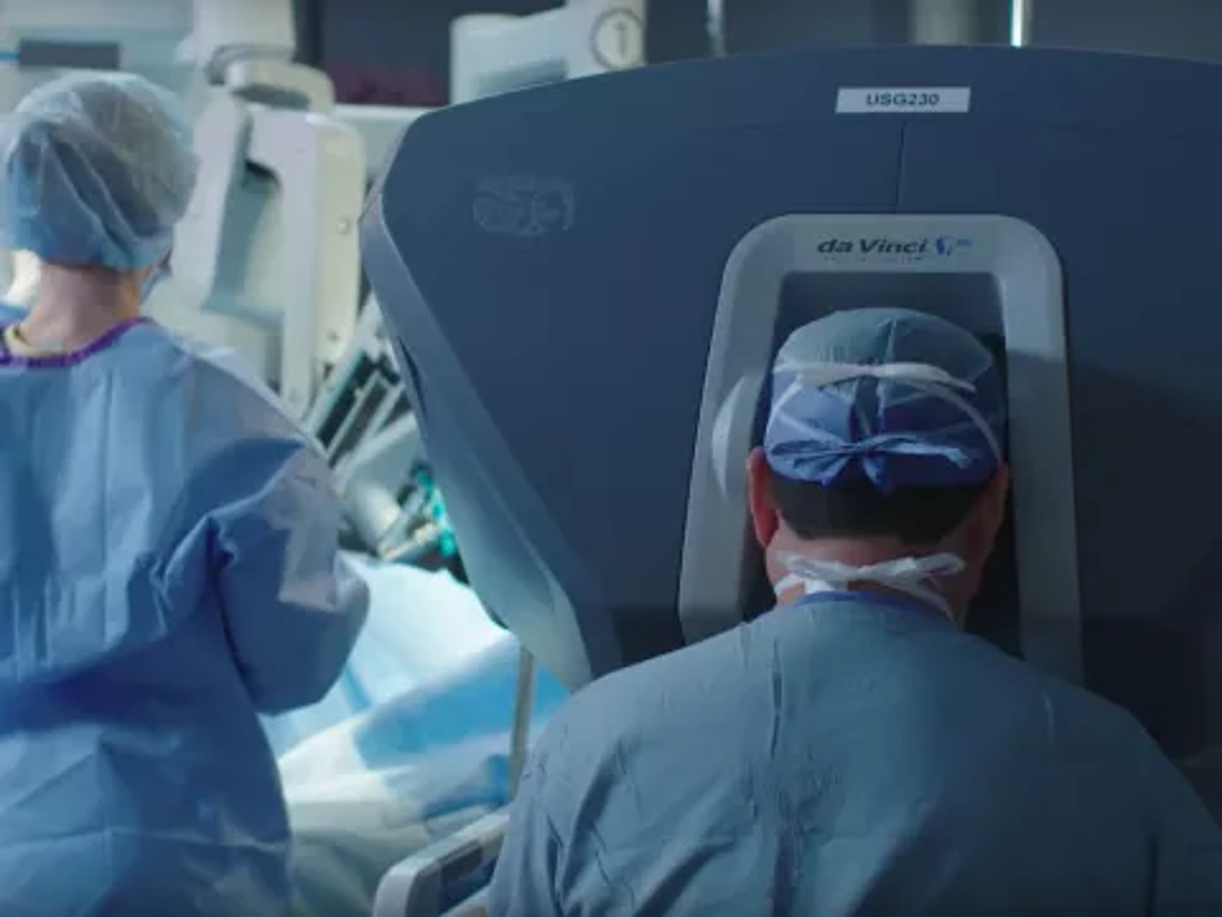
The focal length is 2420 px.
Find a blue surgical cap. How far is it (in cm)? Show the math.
Location: (884, 403)
Edges: (772, 398), (1004, 406)
Apparent size = √((1004 - 772)² + (406 - 398)²) = 232 px
Real size ≈ 16.7 cm
Depth = focal length × real size / apparent size = 2420 × 16.7 / 232 = 174.2 cm
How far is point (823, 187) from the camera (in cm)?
184.3
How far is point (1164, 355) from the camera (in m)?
1.80
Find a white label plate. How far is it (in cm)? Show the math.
Location: (905, 100)
Edges: (836, 100), (971, 100)
Apparent size = 971 - 836 = 135 px
Real size ≈ 10.2 cm
Depth = focal length × real size / apparent size = 2420 × 10.2 / 135 = 182.8 cm
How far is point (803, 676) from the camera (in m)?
1.70
